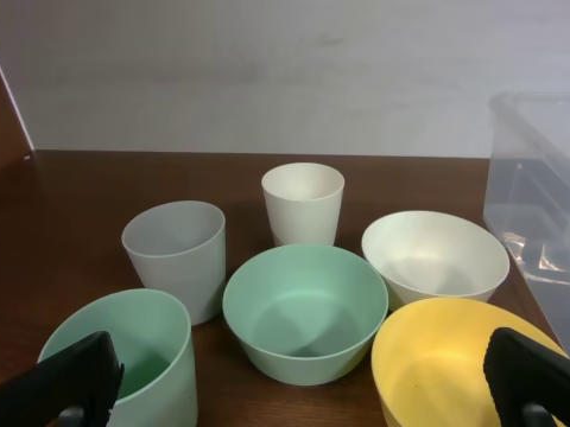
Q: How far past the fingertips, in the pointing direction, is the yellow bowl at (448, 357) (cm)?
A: about 13.6 cm
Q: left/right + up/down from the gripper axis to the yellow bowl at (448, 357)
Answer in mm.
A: 104 mm to the right, then 146 mm down
